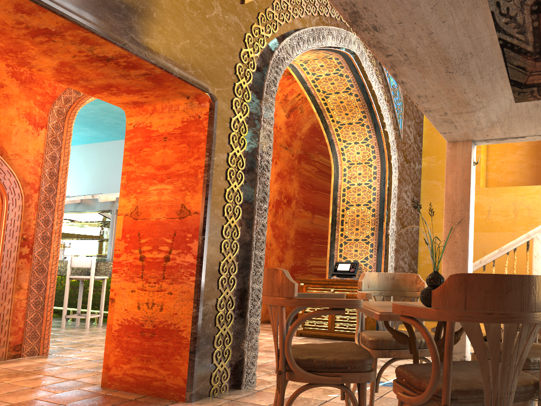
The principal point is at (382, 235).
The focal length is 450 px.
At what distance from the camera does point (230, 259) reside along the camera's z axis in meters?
4.29

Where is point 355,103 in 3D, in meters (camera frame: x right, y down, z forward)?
(-0.43, -2.22, 7.58)

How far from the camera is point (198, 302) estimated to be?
3961 mm

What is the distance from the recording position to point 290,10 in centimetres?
518

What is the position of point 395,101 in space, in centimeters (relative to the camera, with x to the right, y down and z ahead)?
(27, -252, 846)

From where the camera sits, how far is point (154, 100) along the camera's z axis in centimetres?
423

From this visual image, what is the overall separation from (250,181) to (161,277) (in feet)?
4.04

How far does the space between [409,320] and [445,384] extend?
1.15 feet

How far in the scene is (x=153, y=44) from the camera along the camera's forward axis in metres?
3.48

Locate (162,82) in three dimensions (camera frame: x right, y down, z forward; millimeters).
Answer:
(-1862, -1295, 3823)

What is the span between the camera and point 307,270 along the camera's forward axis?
11695 millimetres

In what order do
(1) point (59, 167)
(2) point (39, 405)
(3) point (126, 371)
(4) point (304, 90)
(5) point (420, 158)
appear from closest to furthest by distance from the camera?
(2) point (39, 405), (3) point (126, 371), (1) point (59, 167), (4) point (304, 90), (5) point (420, 158)

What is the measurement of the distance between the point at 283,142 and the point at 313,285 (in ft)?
13.8

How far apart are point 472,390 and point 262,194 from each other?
10.6ft

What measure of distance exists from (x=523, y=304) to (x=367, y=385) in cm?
308

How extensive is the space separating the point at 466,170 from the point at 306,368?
257 centimetres

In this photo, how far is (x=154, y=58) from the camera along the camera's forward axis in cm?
349

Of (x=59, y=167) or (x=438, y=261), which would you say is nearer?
(x=438, y=261)

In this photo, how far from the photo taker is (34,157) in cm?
564

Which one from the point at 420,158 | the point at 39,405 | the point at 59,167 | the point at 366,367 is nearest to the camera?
the point at 366,367

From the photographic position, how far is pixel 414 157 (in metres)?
9.59

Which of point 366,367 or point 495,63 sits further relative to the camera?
point 495,63

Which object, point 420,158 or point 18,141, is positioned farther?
point 420,158
